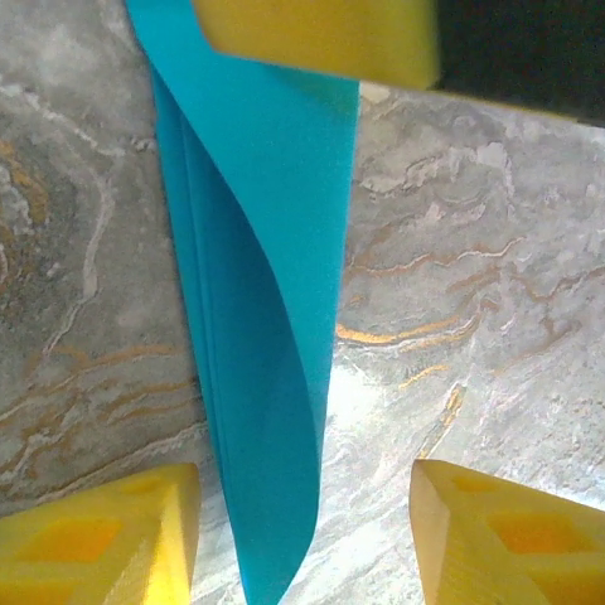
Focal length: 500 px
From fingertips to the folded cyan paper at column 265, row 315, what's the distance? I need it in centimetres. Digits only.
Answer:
3.4
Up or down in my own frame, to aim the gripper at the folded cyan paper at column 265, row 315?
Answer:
up
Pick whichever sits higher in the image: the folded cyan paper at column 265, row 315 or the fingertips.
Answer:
the folded cyan paper at column 265, row 315
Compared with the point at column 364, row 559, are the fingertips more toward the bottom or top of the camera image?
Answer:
top
